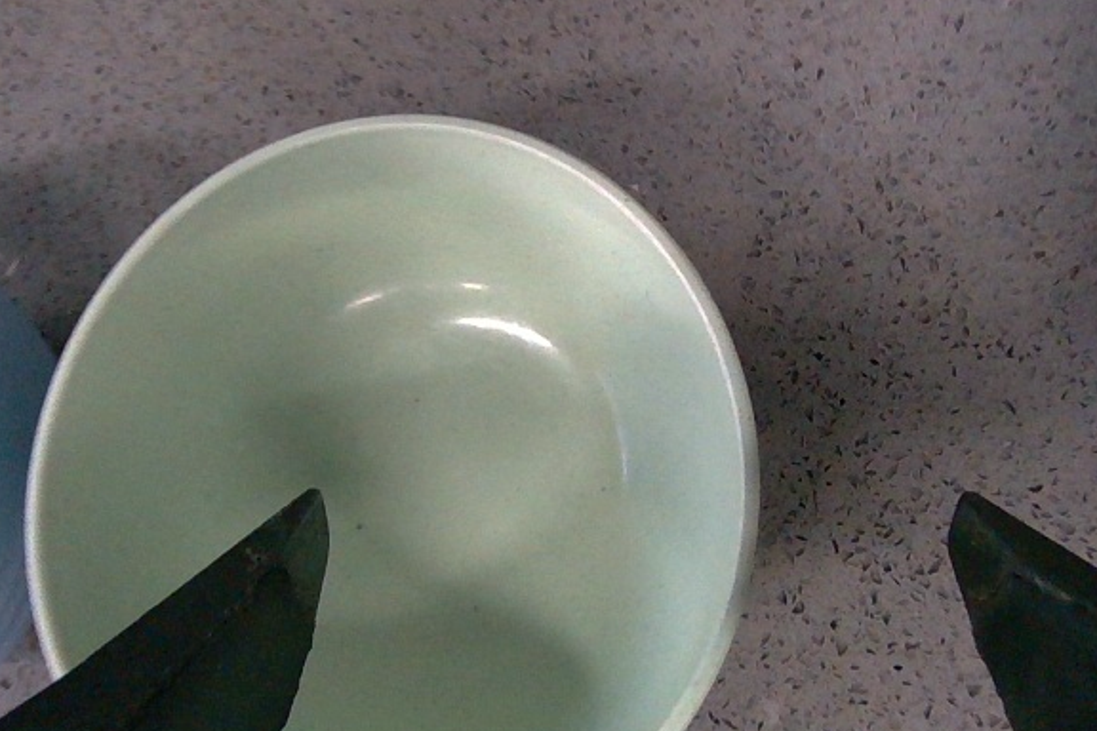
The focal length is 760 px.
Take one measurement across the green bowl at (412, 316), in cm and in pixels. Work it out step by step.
True size: about 12.2 cm
Edge pixels: (35, 452), (755, 452)
Size in pixels = 755 - 35 = 720 px
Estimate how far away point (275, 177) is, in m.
0.139
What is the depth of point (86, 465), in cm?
13.7
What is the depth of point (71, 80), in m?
0.219
